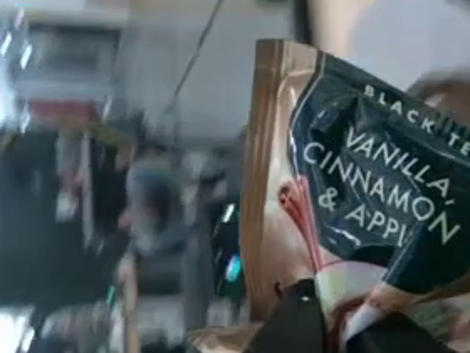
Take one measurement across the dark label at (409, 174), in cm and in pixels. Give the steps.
Actual size ≈ 3.0 cm
Opposite edges: (363, 261), (442, 113)
Size in the image = √((442 − 363)² + (261 − 113)²) = 168 px
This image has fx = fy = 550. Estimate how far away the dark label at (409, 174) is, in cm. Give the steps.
Depth = focal length × actual size / size in the image = 550 × 3.0 / 168 = 9.8 cm
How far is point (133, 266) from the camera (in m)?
2.905
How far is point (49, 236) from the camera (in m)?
3.027
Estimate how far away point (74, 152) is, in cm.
321.0
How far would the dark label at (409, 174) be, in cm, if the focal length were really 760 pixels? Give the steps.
Depth = focal length × actual size / size in the image = 760 × 3.0 / 168 = 13.6 cm
